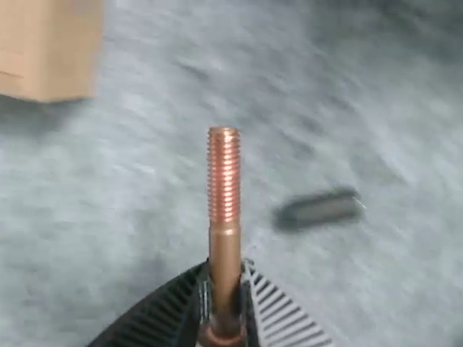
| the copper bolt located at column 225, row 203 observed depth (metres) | 0.10 |
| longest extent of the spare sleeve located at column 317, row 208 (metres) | 0.05 |
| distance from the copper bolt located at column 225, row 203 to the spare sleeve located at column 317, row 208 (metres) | 0.11 |
